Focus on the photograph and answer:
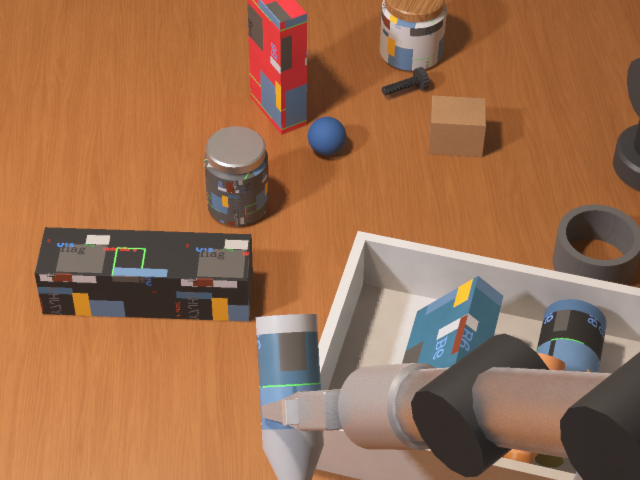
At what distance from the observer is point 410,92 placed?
1.85m

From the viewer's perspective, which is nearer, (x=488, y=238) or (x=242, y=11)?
(x=488, y=238)

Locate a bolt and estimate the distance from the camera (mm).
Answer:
(416, 80), 1835 mm

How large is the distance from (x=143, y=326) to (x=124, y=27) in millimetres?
516

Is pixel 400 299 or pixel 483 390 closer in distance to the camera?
pixel 483 390

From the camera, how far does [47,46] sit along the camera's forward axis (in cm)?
190.0

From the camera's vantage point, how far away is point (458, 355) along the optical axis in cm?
143.0

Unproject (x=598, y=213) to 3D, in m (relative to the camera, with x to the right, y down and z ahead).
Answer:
(0.315, -0.030, 1.645)

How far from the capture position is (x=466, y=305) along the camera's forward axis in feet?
4.86

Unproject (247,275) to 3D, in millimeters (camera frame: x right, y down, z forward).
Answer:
(-77, 38, 1542)

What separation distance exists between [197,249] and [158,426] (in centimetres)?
19.9

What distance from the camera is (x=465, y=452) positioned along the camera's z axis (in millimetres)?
1028

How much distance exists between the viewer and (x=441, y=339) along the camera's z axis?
147.8 cm

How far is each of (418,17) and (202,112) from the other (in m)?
0.29

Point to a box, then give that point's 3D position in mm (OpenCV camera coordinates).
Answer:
(278,61), at (-49, -210, 1709)

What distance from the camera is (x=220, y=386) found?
5.009 feet

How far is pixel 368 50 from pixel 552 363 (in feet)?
2.09

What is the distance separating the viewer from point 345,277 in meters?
1.53

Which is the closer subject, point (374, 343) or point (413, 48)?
point (374, 343)
